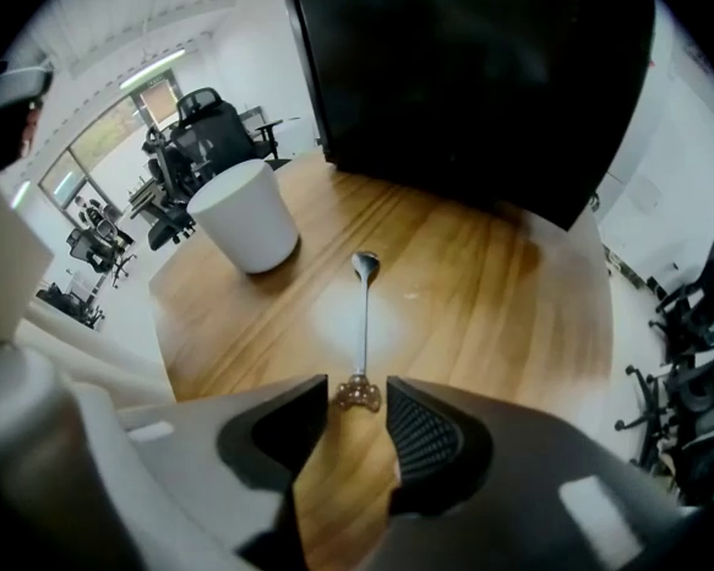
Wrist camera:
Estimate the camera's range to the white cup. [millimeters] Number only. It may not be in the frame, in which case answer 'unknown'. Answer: 140
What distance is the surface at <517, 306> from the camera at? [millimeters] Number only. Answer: 131
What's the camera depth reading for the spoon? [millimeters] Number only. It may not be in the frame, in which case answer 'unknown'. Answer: 149
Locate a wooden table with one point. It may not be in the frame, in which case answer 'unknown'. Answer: <499, 313>
